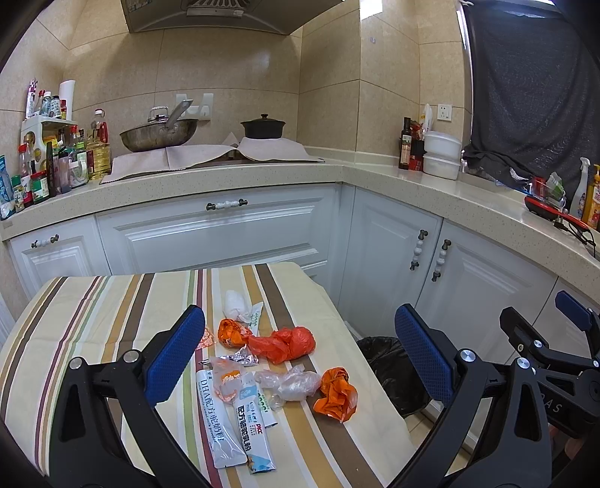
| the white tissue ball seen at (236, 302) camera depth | 0.379 metres |
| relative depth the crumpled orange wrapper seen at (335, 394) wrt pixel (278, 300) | -0.224 metres |
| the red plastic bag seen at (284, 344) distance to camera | 0.301 metres |
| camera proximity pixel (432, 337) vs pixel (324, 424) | Pixel (432, 337) |
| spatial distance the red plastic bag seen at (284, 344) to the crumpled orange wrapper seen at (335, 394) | 0.107 metres |
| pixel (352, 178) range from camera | 0.745 metres |
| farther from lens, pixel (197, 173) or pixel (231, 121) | Pixel (231, 121) |
